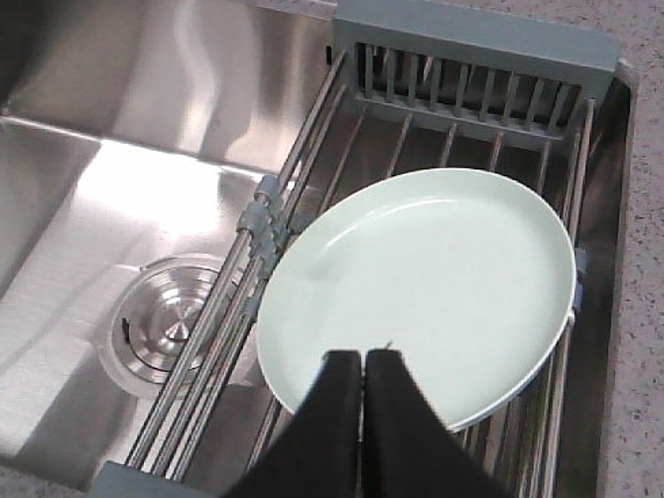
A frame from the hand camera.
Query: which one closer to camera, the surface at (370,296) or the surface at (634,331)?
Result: The surface at (634,331).
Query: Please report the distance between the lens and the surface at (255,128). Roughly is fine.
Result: 565 millimeters.
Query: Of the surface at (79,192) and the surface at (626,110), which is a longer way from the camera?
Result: The surface at (79,192).
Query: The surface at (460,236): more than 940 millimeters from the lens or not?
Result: No.
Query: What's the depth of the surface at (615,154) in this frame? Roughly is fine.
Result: 380 millimeters.
